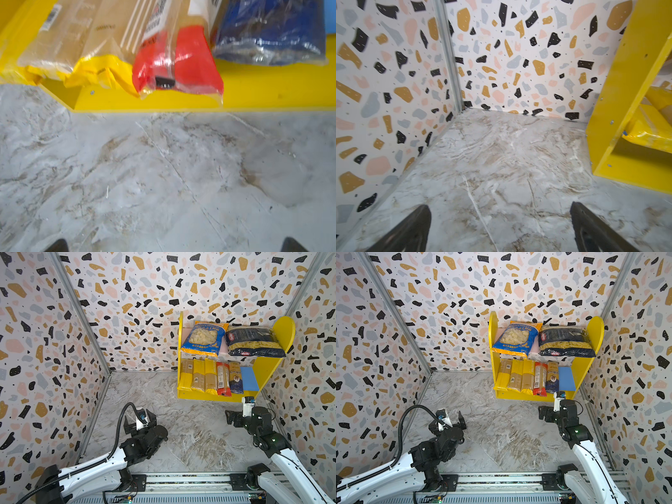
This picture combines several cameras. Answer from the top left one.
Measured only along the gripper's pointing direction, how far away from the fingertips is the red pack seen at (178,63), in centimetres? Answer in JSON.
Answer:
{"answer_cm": 10.6}
